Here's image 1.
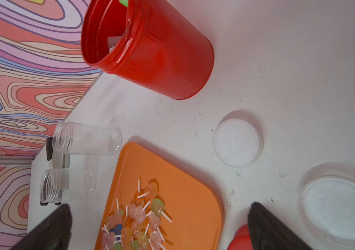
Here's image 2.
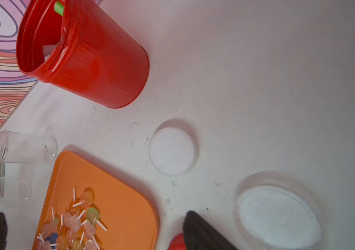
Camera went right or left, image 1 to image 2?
Right.

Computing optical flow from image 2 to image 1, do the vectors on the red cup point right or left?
Right.

